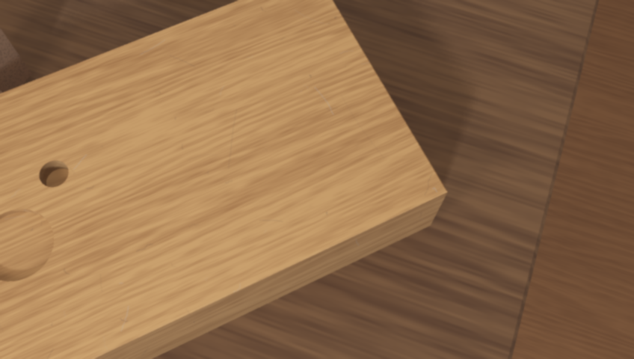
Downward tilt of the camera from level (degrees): 68
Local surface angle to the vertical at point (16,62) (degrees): 0
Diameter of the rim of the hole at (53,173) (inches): 0.5
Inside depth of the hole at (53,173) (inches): 0.3
